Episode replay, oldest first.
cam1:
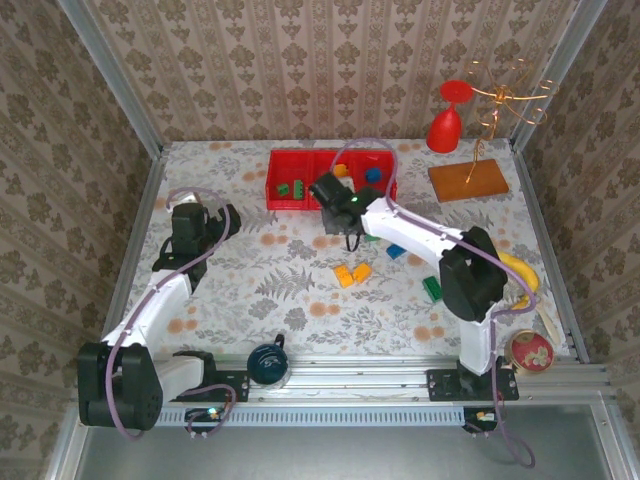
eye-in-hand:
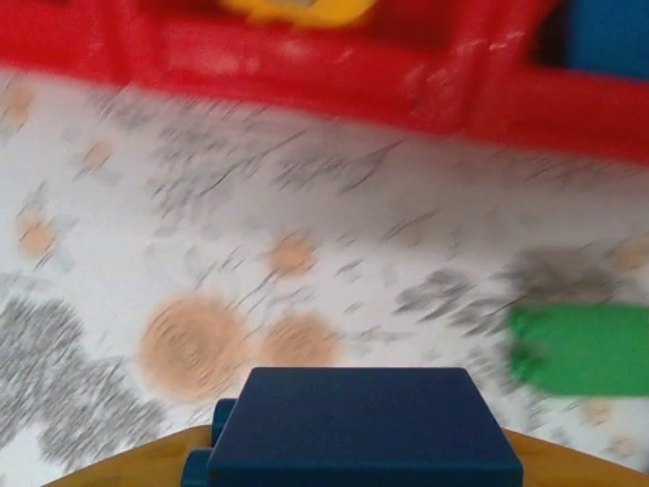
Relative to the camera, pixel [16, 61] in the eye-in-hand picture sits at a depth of 18.7 centimeters.
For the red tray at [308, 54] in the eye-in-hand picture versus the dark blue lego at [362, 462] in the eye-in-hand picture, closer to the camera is the dark blue lego.
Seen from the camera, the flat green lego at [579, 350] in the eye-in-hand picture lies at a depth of 17.0 centimeters.
